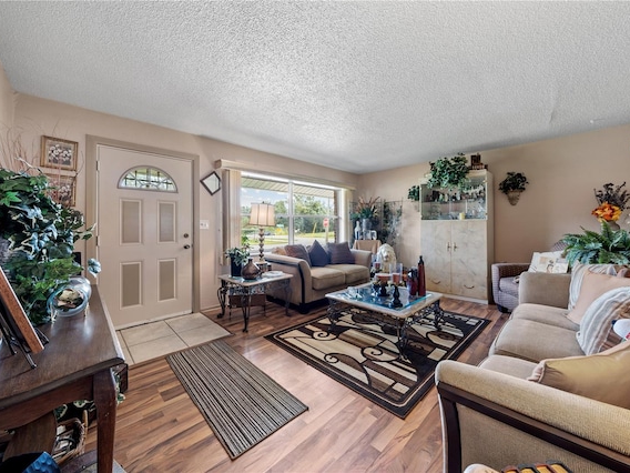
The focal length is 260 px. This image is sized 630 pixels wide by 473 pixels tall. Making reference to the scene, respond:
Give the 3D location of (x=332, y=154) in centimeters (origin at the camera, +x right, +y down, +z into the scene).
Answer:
(29, -134, 420)

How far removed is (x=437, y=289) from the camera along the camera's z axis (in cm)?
412

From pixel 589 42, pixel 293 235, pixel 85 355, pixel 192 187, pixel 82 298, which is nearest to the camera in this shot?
pixel 85 355

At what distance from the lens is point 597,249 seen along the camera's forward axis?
228 centimetres

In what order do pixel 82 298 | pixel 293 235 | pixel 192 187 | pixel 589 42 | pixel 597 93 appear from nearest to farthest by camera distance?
pixel 82 298
pixel 589 42
pixel 597 93
pixel 192 187
pixel 293 235

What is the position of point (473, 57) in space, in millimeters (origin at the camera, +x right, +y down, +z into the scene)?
(1119, -1266, 1769)

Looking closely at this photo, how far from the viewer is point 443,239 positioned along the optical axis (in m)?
4.07

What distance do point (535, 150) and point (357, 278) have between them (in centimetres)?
313

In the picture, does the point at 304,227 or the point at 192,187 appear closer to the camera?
the point at 192,187

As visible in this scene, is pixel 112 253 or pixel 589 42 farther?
pixel 112 253

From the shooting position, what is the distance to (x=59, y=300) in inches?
49.3

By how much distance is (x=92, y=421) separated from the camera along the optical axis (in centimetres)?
155

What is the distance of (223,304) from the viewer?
319cm

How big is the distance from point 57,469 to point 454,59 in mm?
2875

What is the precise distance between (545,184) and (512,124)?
1226mm

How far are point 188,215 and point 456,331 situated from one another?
342cm

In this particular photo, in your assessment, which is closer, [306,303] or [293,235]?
[306,303]

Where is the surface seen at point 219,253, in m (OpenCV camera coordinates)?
(-1.33, 0.24, 3.61)

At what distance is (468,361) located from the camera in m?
2.02

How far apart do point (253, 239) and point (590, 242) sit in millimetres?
4021

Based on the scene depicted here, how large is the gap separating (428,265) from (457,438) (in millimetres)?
3652

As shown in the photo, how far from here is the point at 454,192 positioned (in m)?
4.13

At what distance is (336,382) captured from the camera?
71.6 inches
